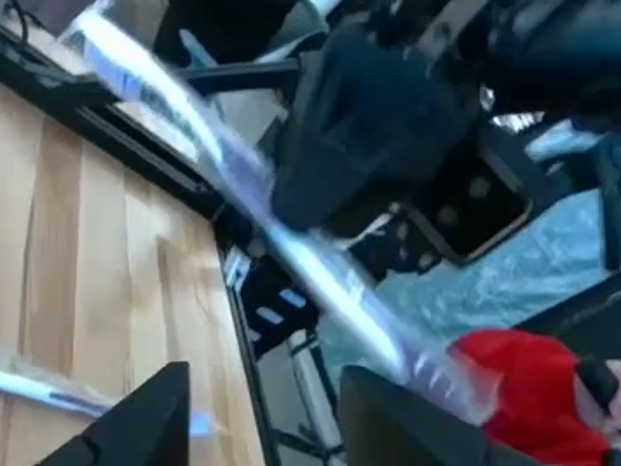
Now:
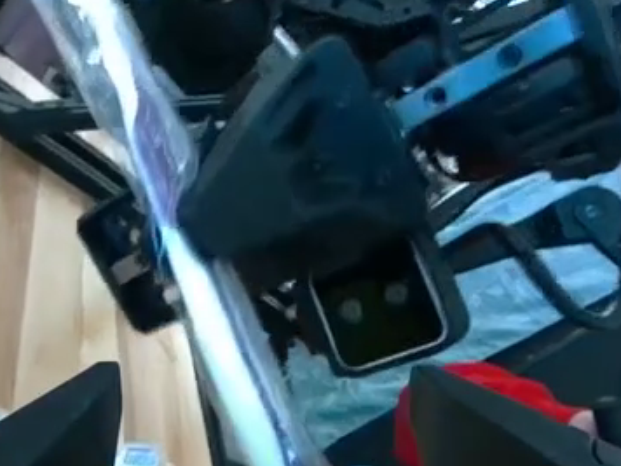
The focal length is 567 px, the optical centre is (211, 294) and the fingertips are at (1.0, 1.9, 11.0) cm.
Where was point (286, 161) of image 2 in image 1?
[338, 134]
